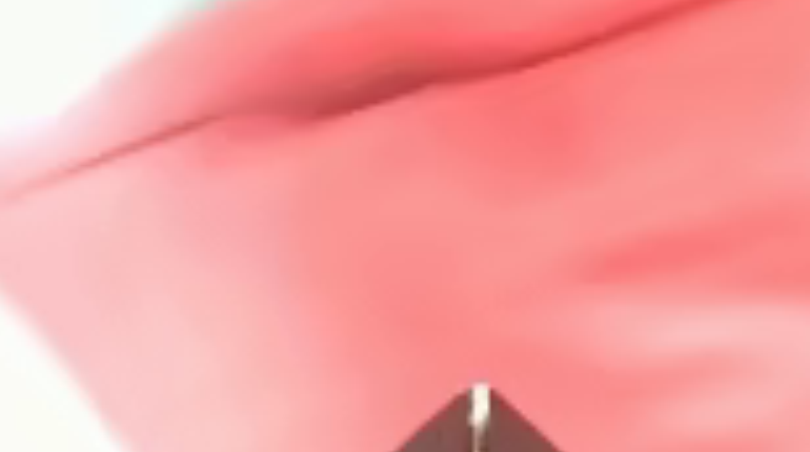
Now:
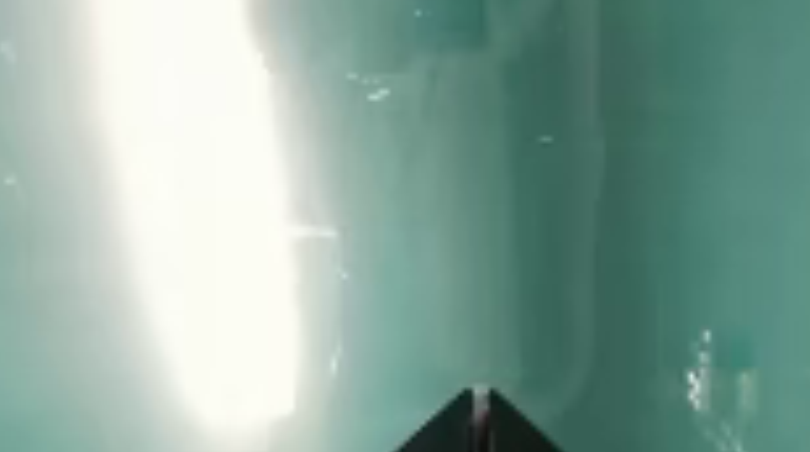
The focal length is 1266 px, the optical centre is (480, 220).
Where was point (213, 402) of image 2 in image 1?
out of view
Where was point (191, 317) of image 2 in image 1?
out of view
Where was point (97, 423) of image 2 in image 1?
out of view
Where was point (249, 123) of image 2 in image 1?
out of view
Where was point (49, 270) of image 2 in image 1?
out of view
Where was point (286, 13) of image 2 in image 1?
out of view
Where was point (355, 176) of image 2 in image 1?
out of view
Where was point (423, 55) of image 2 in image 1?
out of view
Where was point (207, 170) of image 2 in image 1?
out of view
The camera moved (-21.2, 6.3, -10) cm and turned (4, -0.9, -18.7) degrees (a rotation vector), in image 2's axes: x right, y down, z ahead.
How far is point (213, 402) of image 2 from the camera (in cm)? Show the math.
Same point in image 1: out of view, so can't triangulate
Depth by eye ≈ 35.8 cm
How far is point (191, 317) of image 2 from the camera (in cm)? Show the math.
Same point in image 1: out of view, so can't triangulate
Depth by eye ≈ 34.9 cm
